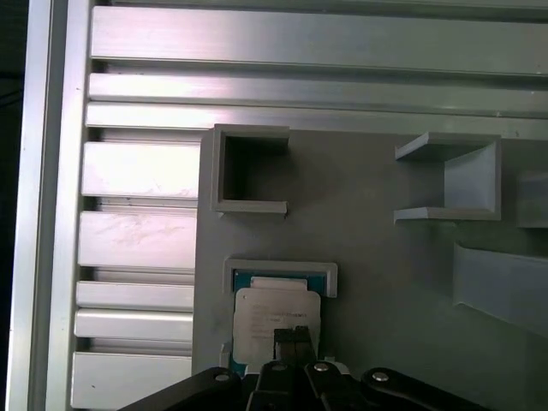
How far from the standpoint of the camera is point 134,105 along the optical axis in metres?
0.196

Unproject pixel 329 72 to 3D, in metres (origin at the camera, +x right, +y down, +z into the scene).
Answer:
(0.033, -0.080, 0.197)

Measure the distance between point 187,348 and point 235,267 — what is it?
0.060 meters

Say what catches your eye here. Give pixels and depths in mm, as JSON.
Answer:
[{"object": "cpu", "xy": [270, 308], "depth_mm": 170}]

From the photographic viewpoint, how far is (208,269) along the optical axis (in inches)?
7.28

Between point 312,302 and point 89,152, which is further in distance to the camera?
point 89,152

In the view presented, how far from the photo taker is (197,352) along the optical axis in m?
0.183

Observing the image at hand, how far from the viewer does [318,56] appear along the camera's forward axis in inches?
7.71

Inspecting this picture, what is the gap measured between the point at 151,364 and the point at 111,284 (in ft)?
0.166

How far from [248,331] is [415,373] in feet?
0.316

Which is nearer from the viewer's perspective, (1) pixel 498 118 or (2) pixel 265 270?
(2) pixel 265 270

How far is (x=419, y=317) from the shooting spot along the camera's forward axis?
0.185 metres

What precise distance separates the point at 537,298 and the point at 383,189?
8.4 cm

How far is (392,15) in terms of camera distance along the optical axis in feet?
0.650

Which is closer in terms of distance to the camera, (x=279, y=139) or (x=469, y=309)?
(x=279, y=139)

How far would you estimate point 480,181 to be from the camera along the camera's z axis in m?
0.155

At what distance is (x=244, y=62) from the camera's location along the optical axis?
196mm

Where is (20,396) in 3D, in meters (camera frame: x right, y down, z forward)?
(-0.142, 0.106, 0.190)
